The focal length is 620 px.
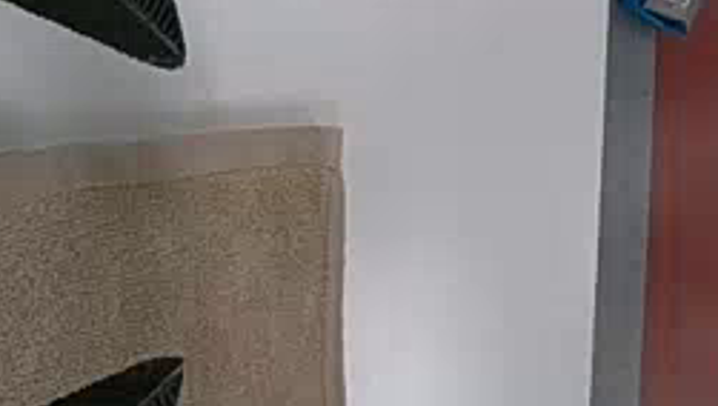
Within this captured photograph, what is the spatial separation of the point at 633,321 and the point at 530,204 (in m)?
1.968

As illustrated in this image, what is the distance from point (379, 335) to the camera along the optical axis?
33.0 cm

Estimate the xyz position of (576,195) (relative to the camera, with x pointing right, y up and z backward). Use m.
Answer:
(0.145, 0.005, -0.400)

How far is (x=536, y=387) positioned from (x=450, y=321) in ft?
0.338

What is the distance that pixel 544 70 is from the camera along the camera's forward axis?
0.362m

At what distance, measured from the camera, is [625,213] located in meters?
1.947

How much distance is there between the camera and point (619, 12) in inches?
68.52

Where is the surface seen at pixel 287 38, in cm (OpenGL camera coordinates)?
(-3.0, 7.1, -27.1)

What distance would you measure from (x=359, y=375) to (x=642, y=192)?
1.923 metres

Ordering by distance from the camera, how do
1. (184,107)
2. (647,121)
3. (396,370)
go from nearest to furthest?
(184,107)
(396,370)
(647,121)

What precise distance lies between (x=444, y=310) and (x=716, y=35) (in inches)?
89.20

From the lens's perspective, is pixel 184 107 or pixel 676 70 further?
pixel 676 70

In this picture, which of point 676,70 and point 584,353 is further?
point 676,70

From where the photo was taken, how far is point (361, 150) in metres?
0.304

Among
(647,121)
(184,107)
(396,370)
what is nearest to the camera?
(184,107)

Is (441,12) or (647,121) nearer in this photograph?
(441,12)

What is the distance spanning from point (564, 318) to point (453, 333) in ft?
0.340

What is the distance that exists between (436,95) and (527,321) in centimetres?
16.9

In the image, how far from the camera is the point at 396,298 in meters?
0.333

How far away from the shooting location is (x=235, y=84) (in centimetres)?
26.3

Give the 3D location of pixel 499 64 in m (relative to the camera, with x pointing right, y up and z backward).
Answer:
(0.079, 0.078, -0.342)

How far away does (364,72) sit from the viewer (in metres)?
0.295

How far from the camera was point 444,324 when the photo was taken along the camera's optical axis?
35.6 centimetres
